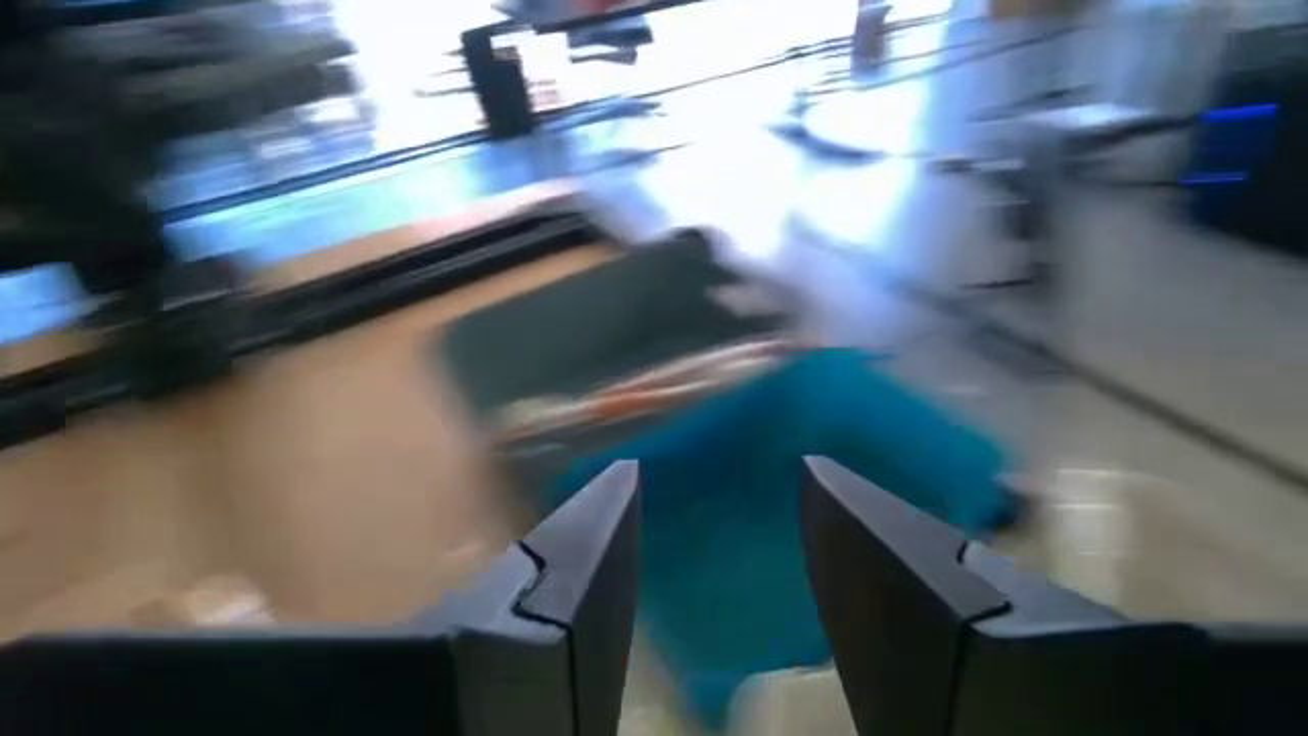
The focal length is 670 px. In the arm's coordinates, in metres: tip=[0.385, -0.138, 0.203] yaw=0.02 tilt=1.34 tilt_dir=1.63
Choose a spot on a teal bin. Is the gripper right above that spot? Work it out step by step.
Teal bin: at (728, 612)
Spot straight below the gripper: below the picture
Gap right in the picture ≈ -0.008 m
Gap up in the picture ≈ 0.120 m
Picture right, in the arm's axes = (cos(yaw), sin(yaw)) = (cos(0.02), sin(0.02)) = (1.000, 0.020)
Picture up, in the arm's axes = (-sin(yaw), cos(yaw)) = (-0.020, 1.000)
Move = gap right · picture right + gap up · picture up = -0.008 · (1.000, 0.020) + 0.120 · (-0.020, 1.000) = (-0.010, 0.120) m
New position = tip + move = (0.385, -0.138) + (-0.010, 0.120) = (0.375, -0.018) m
Distance to move = √((-0.010)² + 0.120²) = 0.120 m
Lined up (within 0.02 m)? 0.120 ≥ 0.02, so no
